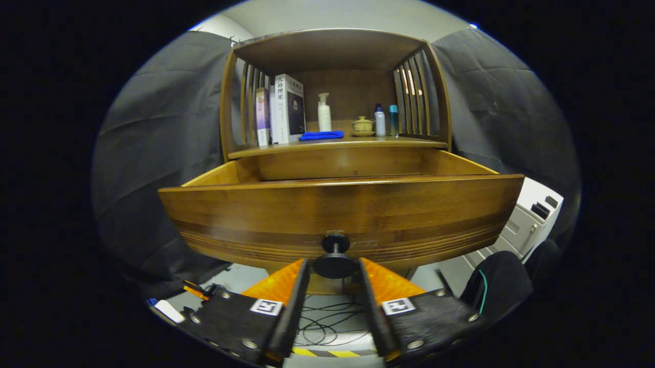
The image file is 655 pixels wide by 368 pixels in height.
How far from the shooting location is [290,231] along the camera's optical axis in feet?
0.535

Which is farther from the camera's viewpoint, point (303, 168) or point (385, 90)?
point (385, 90)

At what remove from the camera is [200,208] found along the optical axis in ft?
0.528

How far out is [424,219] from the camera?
0.496 ft

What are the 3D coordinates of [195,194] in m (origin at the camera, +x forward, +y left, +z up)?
(0.153, 0.166, -0.006)

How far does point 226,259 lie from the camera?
0.194 metres

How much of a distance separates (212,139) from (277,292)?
104.9cm

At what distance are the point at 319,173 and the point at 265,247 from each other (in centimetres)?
32.0

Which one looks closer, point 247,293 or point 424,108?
point 247,293

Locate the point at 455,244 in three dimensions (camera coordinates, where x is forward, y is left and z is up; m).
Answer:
(0.165, -0.162, -0.080)

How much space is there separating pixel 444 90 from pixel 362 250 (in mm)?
427

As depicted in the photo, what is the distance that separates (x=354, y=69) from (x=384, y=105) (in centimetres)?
22.7

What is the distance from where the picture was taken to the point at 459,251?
0.170 meters

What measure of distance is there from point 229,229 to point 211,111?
103.0 centimetres

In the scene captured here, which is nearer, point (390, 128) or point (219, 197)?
point (219, 197)

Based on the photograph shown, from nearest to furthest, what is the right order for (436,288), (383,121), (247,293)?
(247,293)
(383,121)
(436,288)

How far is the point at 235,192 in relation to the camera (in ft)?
0.487

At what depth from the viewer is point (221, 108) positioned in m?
0.293

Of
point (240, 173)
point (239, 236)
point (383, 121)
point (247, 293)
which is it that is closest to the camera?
point (247, 293)

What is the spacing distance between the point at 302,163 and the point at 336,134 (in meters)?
0.165

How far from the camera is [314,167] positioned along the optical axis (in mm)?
456

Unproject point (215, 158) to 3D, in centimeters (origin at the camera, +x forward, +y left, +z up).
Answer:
(79.9, 69.0, 21.8)

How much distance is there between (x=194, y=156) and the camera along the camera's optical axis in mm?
685
